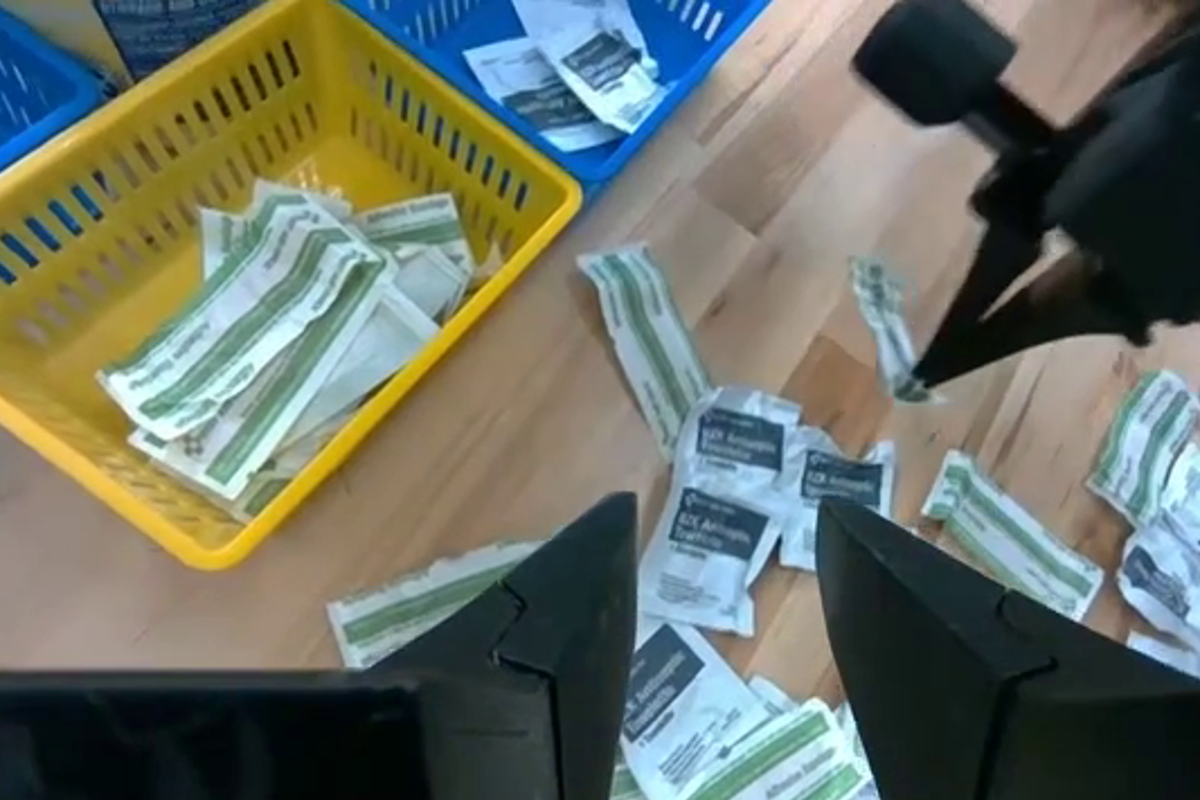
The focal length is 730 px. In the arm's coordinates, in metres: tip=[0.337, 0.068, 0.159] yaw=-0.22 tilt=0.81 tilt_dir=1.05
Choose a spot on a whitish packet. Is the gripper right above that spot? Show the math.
Whitish packet: pixel (1171, 587)
Where the gripper would land: (558, 645)
Gap right in the picture ~ 0.268 m
Gap up in the picture ~ 0.031 m
Picture right, in the arm's axes = (cos(yaw), sin(yaw)) = (cos(-0.22), sin(-0.22)) = (0.976, -0.218)
Picture up, in the arm's axes = (-sin(yaw), cos(yaw)) = (0.218, 0.976)
Move = gap right * picture right + gap up * picture up = 0.268 * (0.976, -0.218) + 0.031 * (0.218, 0.976) = (0.268, -0.028) m
Target = tip + move = (0.337, 0.068) + (0.268, -0.028) = (0.605, 0.040) m
Distance to move = sqrt(0.268**2 + (-0.028)**2) = 0.269 m
Lined up (within 0.02 m)? 0.269 >= 0.02, so no
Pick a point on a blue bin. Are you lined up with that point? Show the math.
Blue bin: pixel (16, 89)
Where the gripper would land: (558, 645)
Gap right in the picture ~ -0.181 m
Gap up in the picture ~ 0.151 m
Picture right, in the arm's axes = (cos(yaw), sin(yaw)) = (cos(-0.22), sin(-0.22)) = (0.976, -0.218)
Picture up, in the arm's axes = (-sin(yaw), cos(yaw)) = (0.218, 0.976)
Move = gap right * picture right + gap up * picture up = -0.181 * (0.976, -0.218) + 0.151 * (0.218, 0.976) = (-0.144, 0.187) m
Target = tip + move = (0.337, 0.068) + (-0.144, 0.187) = (0.193, 0.255) m
Distance to move = sqrt((-0.144)**2 + 0.187**2) = 0.236 m
Lined up (within 0.02 m)? 0.236 >= 0.02, so no
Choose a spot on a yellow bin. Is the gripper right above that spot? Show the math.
Yellow bin: pixel (296, 102)
Where the gripper would land: (558, 645)
Gap right in the picture ~ -0.108 m
Gap up in the picture ~ 0.172 m
Picture right, in the arm's axes = (cos(yaw), sin(yaw)) = (cos(-0.22), sin(-0.22)) = (0.976, -0.218)
Picture up, in the arm's axes = (-sin(yaw), cos(yaw)) = (0.218, 0.976)
Move = gap right * picture right + gap up * picture up = -0.108 * (0.976, -0.218) + 0.172 * (0.218, 0.976) = (-0.068, 0.191) m
Target = tip + move = (0.337, 0.068) + (-0.068, 0.191) = (0.269, 0.259) m
Distance to move = sqrt((-0.068)**2 + 0.191**2) = 0.203 m
Lined up (within 0.02 m)? 0.203 >= 0.02, so no
